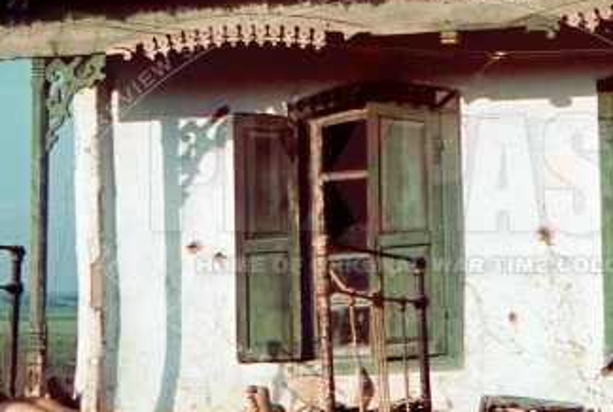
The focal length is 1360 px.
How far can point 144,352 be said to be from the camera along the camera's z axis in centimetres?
873

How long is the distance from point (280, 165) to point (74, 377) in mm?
2024

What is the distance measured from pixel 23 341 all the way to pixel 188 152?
5666 mm

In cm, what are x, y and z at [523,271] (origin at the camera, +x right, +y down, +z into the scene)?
(128, 39, 799)

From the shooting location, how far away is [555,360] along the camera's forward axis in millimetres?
7872

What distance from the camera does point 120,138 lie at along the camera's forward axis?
350 inches

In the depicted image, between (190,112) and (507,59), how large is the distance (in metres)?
2.09

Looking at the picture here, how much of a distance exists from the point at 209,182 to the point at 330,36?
1212 mm

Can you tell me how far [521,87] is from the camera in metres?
8.06

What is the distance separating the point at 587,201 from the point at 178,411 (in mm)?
2874

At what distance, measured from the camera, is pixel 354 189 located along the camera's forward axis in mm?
9031

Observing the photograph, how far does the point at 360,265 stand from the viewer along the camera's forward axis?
853 centimetres

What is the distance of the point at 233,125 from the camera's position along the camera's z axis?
8.47 m

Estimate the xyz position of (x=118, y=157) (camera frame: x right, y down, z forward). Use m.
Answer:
(-1.21, -0.31, 8.87)

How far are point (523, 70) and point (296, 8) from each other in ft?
4.68

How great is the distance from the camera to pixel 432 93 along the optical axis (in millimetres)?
8255

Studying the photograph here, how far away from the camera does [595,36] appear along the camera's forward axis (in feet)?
25.8

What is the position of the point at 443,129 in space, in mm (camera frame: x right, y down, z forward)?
(834, -467, 8227)
